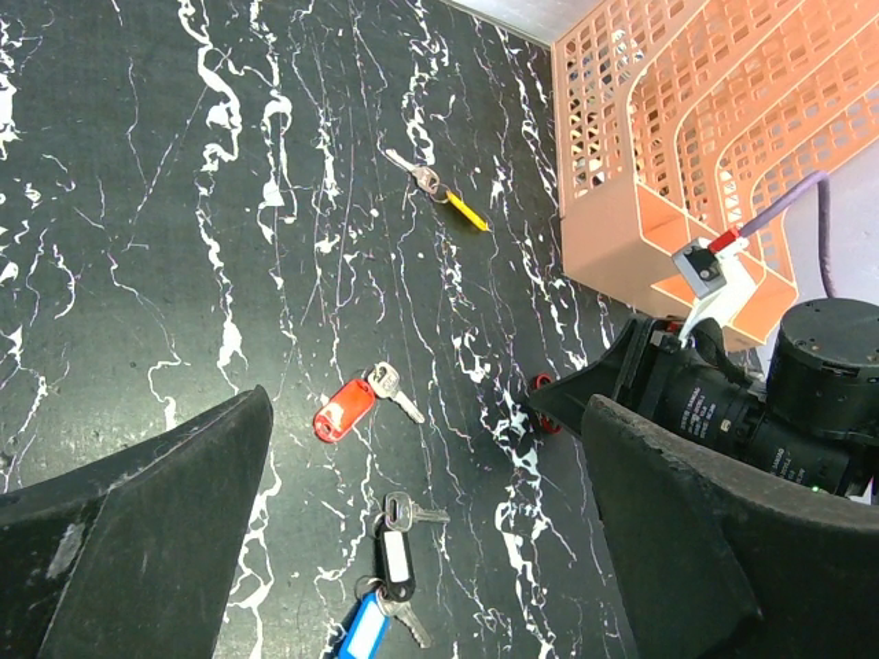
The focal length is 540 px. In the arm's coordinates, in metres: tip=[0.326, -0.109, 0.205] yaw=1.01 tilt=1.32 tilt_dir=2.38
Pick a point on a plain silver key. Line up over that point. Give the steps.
Plain silver key: pixel (401, 511)
Where the gripper would land: (216, 471)
Gap right in the picture ≈ 0.119 m
Gap up in the picture ≈ -0.016 m
Picture right, in the arm's axes = (cos(yaw), sin(yaw)) = (cos(1.01), sin(1.01)) = (0.532, 0.847)
Picture up, in the arm's axes = (-sin(yaw), cos(yaw)) = (-0.847, 0.532)
Move = gap right · picture right + gap up · picture up = 0.119 · (0.532, 0.847) + (-0.016) · (-0.847, 0.532) = (0.077, 0.092) m
Target = tip + move = (0.326, -0.109) + (0.077, 0.092) = (0.403, -0.017) m
Distance to move = √(0.077² + 0.092²) = 0.120 m
Lined up before moving (within 0.02 m)? 0.120 ≥ 0.02, so no
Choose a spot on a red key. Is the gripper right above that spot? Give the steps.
Red key: pixel (352, 401)
Where the gripper would land: (216, 471)
Gap right in the picture ≈ 0.078 m
Gap up in the picture ≈ 0.050 m
Picture right, in the arm's axes = (cos(yaw), sin(yaw)) = (cos(1.01), sin(1.01)) = (0.532, 0.847)
Picture up, in the arm's axes = (-sin(yaw), cos(yaw)) = (-0.847, 0.532)
Move = gap right · picture right + gap up · picture up = 0.078 · (0.532, 0.847) + 0.050 · (-0.847, 0.532) = (-0.001, 0.093) m
Target = tip + move = (0.326, -0.109) + (-0.001, 0.093) = (0.325, -0.016) m
Distance to move = √((-0.001)² + 0.093²) = 0.093 m
Lined up (within 0.02 m)? 0.093 ≥ 0.02, so no
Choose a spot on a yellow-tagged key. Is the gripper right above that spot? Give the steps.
Yellow-tagged key: pixel (456, 199)
Where the gripper would land: (216, 471)
Gap right in the picture ≈ 0.161 m
Gap up in the picture ≈ 0.236 m
Picture right, in the arm's axes = (cos(yaw), sin(yaw)) = (cos(1.01), sin(1.01)) = (0.532, 0.847)
Picture up, in the arm's axes = (-sin(yaw), cos(yaw)) = (-0.847, 0.532)
Move = gap right · picture right + gap up · picture up = 0.161 · (0.532, 0.847) + 0.236 · (-0.847, 0.532) = (-0.114, 0.262) m
Target = tip + move = (0.326, -0.109) + (-0.114, 0.262) = (0.212, 0.153) m
Distance to move = √((-0.114)² + 0.262²) = 0.286 m
Lined up (within 0.02 m)? 0.286 ≥ 0.02, so no
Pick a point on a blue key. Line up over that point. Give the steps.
Blue key: pixel (364, 637)
Where the gripper would land: (216, 471)
Gap right in the picture ≈ 0.093 m
Gap up in the picture ≈ -0.087 m
Picture right, in the arm's axes = (cos(yaw), sin(yaw)) = (cos(1.01), sin(1.01)) = (0.532, 0.847)
Picture up, in the arm's axes = (-sin(yaw), cos(yaw)) = (-0.847, 0.532)
Move = gap right · picture right + gap up · picture up = 0.093 · (0.532, 0.847) + (-0.087) · (-0.847, 0.532) = (0.123, 0.032) m
Target = tip + move = (0.326, -0.109) + (0.123, 0.032) = (0.449, -0.077) m
Distance to move = √(0.123² + 0.032²) = 0.127 m
Lined up before moving (within 0.02 m)? 0.127 ≥ 0.02, so no
